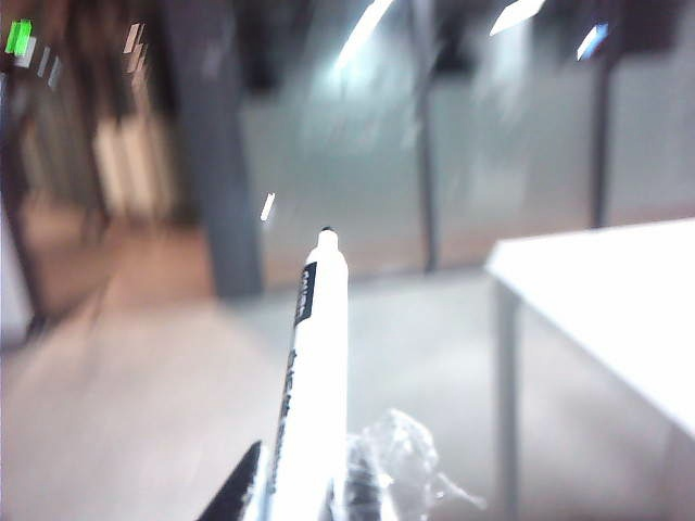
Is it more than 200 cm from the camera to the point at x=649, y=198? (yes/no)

yes

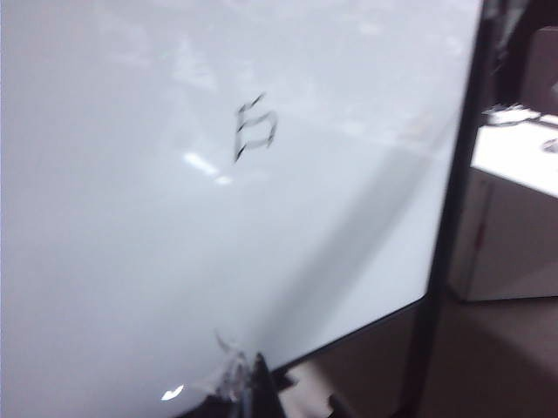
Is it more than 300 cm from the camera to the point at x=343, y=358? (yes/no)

no

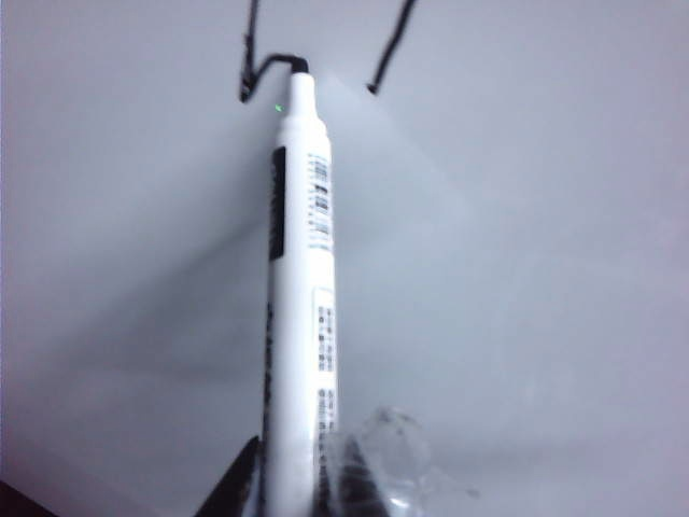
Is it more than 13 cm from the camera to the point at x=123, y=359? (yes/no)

yes

